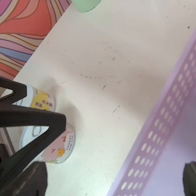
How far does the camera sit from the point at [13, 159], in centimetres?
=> 13.2 cm
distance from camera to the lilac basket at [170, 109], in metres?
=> 0.202 m
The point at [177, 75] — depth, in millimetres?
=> 182 mm
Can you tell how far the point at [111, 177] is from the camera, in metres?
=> 0.272 m
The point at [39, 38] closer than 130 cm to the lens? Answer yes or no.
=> yes
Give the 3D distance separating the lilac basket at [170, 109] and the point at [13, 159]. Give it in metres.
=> 0.169 m
